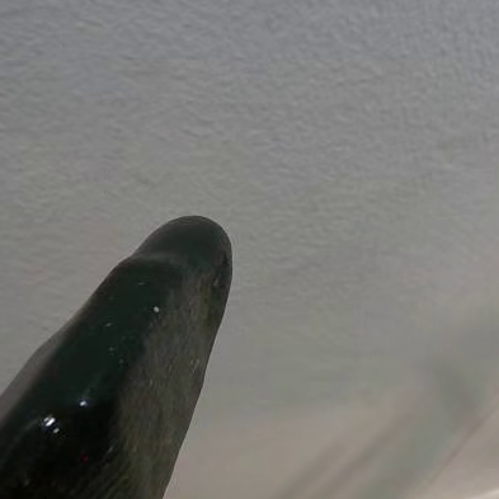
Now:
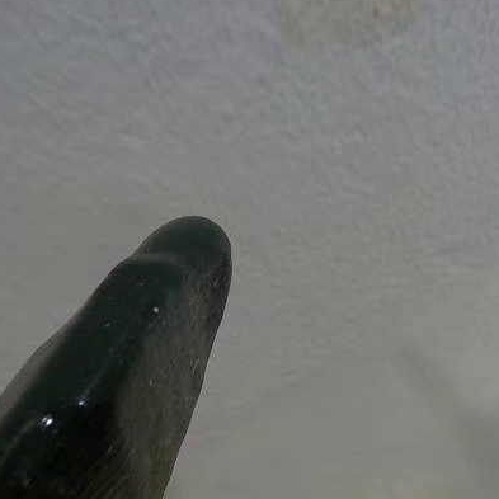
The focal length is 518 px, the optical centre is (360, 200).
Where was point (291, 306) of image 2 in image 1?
[294, 189]
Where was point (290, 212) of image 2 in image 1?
[301, 87]
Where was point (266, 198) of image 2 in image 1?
[280, 69]
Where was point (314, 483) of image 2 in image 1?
[299, 379]
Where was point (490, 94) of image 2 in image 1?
out of view
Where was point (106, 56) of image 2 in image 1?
out of view
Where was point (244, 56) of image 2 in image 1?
out of view
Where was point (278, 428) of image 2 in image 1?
[271, 318]
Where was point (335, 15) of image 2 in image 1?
out of view
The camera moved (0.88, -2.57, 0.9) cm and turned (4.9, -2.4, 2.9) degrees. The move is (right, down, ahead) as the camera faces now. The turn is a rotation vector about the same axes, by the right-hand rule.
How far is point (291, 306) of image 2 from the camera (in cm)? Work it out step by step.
Match in image 1: (294, 189)
Lens distortion: small
Without the rotation = (294, 189) rotated by (-4.9, 2.4, -2.9) degrees = (316, 236)
Disparity in y = 236 - 306 = -70 px
Pixels from centre = 236 - 200 = 36 px
Depth = (focal length * move down - pixels from centre * move ahead) / disparity = (518 * (-2.57) - 36 * 0.9) / (-70) = (-1331.26 - 32.4) / (-70) = -1363.66 / (-70) = 19.5 cm
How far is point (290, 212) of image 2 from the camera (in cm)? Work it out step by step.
Match in image 1: (301, 87)
Lens distortion: small
Without the rotation = (301, 87) rotated by (-4.9, 2.4, -2.9) degrees = (319, 136)
Disparity in y = 136 - 212 = -76 px
Pixels from centre = 136 - 200 = -64 px
Depth = (focal length * move down - pixels from centre * move ahead) / disparity = (518 * (-2.57) - (-64) * 0.9) / (-76) = (-1331.26 - (-57.6)) / (-76) = -1273.66 / (-76) = 16.8 cm
